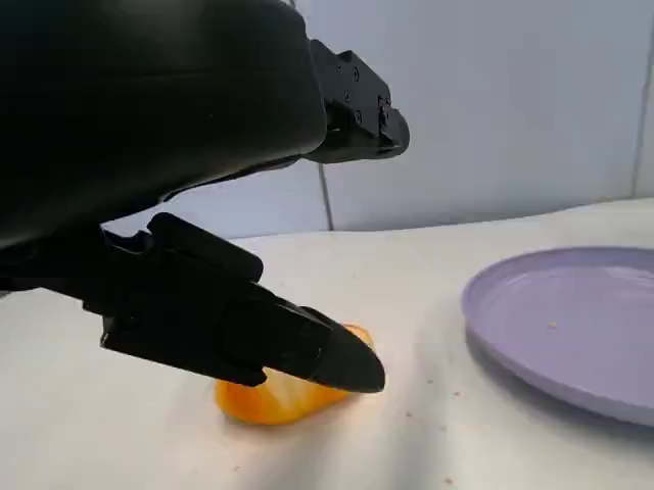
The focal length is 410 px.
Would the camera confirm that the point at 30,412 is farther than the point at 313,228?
No

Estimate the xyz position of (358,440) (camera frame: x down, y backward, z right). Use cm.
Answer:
(10.9, -22.4, 1.4)

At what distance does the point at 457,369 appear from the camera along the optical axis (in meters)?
0.27

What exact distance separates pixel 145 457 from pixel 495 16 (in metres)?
0.54

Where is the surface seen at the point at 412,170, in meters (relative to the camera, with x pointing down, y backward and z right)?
(-0.103, -0.546, 0.108)

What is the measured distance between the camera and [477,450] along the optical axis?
0.679 feet

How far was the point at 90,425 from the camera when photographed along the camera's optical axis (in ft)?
0.89

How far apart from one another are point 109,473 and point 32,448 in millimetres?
73

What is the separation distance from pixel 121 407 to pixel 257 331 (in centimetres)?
24.6

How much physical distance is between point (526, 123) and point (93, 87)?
1.768 ft

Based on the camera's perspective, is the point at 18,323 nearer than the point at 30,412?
No

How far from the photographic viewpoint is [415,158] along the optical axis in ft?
1.77

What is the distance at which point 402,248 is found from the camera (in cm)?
50.5

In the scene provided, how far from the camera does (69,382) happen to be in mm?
324

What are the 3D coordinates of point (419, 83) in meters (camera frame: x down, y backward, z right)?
(-0.204, -0.497, 0.108)

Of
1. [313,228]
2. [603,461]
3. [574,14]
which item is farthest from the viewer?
[313,228]

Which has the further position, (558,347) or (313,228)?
(313,228)

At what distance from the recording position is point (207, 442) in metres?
0.24

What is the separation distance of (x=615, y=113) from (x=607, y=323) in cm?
32.7

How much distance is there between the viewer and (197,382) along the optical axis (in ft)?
0.98

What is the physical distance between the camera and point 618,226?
1.498 feet

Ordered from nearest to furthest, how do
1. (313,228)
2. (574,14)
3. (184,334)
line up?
(184,334), (574,14), (313,228)

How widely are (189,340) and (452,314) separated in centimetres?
28.2
